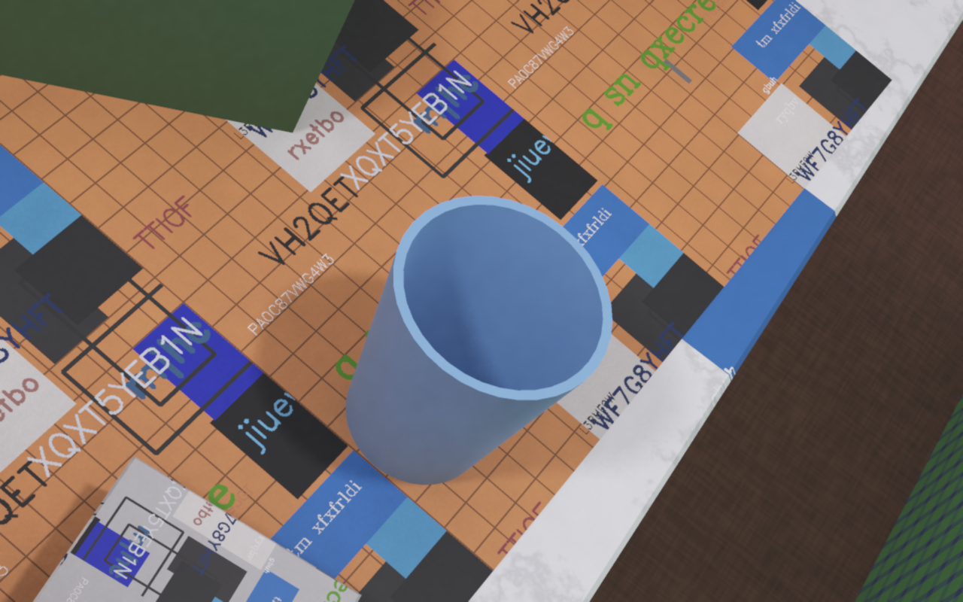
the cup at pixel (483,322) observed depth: 57.1 cm.
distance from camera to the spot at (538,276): 54.9 cm.
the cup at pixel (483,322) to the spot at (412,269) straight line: 4.1 cm.
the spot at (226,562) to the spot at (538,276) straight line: 12.7 cm.
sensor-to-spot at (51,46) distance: 57.8 cm.
